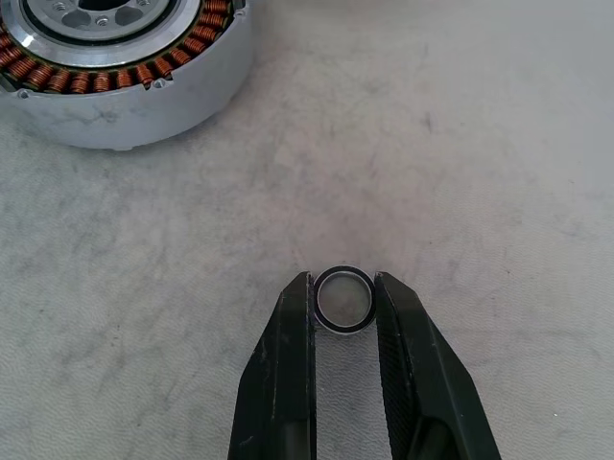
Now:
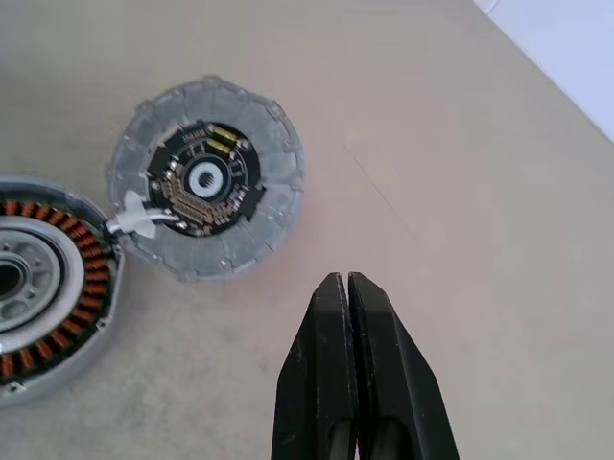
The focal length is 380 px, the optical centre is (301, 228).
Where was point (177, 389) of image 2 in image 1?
[317, 148]
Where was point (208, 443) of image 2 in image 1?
[370, 205]
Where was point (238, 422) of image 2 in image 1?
[405, 183]
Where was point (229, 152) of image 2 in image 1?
out of view
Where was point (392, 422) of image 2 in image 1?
on the gripper
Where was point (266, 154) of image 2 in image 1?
out of view
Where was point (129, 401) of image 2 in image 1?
[259, 161]
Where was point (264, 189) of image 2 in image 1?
out of view
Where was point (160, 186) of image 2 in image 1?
out of view
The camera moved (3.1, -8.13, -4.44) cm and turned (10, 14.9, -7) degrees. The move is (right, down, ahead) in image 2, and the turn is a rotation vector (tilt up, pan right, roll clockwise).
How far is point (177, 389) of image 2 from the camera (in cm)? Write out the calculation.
Match in image 1: (317, 148)
Lens distortion: small
Without the rotation = (317, 148) rotated by (-10, -14.9, 7) degrees = (223, 211)
Disparity in y = 211 - 389 = -178 px
Pixels from centre = 211 - 228 = -17 px
Depth = (focal length * move down - pixels from centre * move ahead) / disparity = (380 * (-8.13) - (-17) * (-4.44)) / (-178) = (-3089.4 - 75.48) / (-178) = -3164.88 / (-178) = 17.8 cm
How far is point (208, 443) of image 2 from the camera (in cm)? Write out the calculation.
Match in image 1: (370, 205)
Lens distortion: small
Without the rotation = (370, 205) rotated by (-10, -14.9, 7) degrees = (269, 274)
Disparity in y = 274 - 443 = -169 px
Pixels from centre = 274 - 228 = 46 px
Depth = (focal length * move down - pixels from centre * move ahead) / disparity = (380 * (-8.13) - 46 * (-4.44)) / (-169) = (-3089.4 - (-204.24)) / (-169) = -2885.16 / (-169) = 17.1 cm
